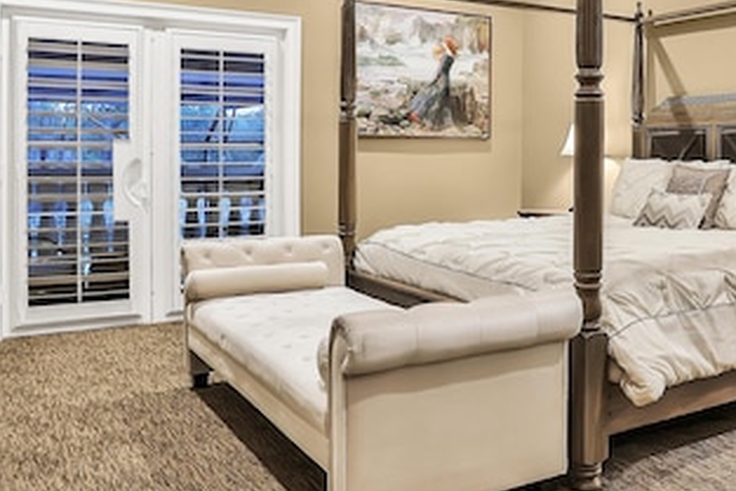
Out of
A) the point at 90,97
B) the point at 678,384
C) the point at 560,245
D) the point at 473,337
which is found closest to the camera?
the point at 473,337

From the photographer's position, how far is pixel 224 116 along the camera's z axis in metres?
5.94

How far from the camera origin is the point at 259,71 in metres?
6.02

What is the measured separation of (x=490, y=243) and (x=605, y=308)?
104 centimetres

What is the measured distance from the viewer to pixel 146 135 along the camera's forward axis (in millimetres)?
5697

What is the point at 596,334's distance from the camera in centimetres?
275

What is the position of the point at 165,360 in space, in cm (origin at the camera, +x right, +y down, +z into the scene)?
(-109, 62, 484)

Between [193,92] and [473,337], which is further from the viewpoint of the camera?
[193,92]

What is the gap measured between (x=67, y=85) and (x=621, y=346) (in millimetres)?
4148

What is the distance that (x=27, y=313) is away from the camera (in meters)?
5.58

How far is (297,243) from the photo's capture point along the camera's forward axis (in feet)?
14.6

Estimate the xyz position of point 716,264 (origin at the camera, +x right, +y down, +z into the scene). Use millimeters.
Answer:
(1406, 83, 3108)

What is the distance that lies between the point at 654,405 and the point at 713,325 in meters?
0.40

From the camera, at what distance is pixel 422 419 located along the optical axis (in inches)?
98.1

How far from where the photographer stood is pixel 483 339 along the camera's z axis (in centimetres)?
249

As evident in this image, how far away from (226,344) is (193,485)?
2.03 ft

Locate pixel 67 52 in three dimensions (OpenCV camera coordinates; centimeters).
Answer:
(-191, -127, 546)

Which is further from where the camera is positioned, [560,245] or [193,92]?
[193,92]

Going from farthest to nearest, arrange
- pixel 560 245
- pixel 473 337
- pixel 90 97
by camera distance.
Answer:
1. pixel 90 97
2. pixel 560 245
3. pixel 473 337

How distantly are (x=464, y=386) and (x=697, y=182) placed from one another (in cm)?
261

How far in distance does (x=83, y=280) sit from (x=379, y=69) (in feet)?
8.53

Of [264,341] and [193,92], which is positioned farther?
[193,92]

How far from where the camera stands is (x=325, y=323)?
3496 mm
